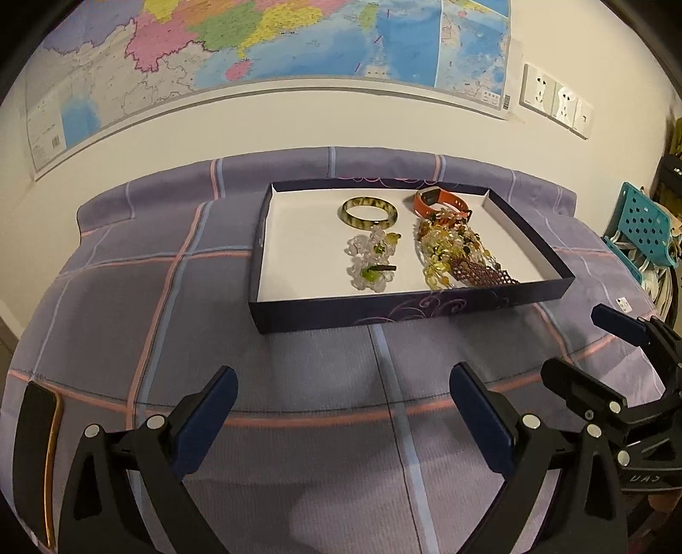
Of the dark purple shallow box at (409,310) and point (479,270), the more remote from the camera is point (479,270).
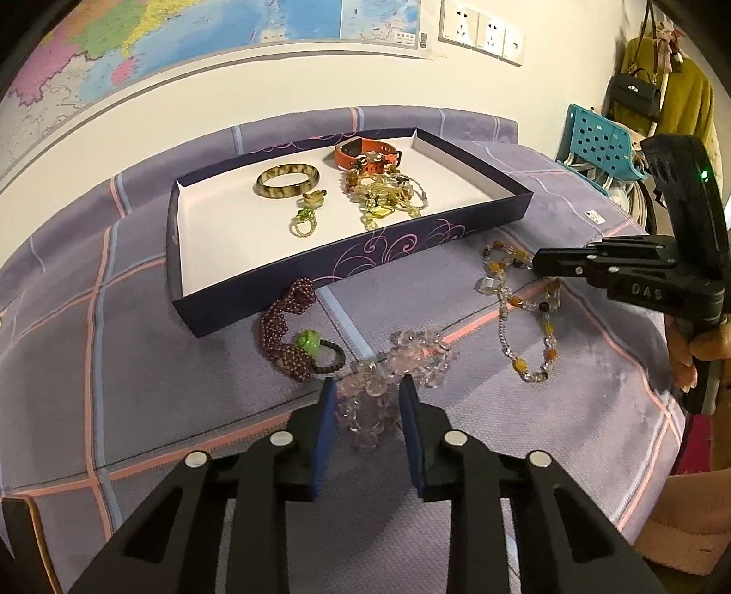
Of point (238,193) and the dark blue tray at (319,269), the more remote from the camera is point (238,193).
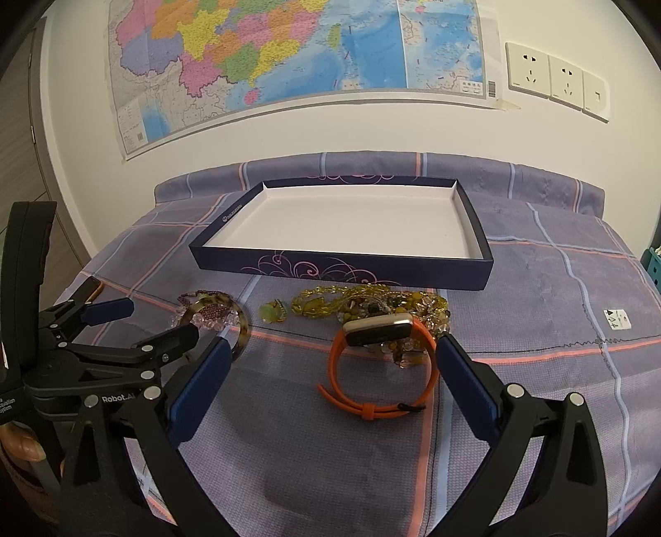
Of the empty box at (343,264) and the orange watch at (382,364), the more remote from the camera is the empty box.
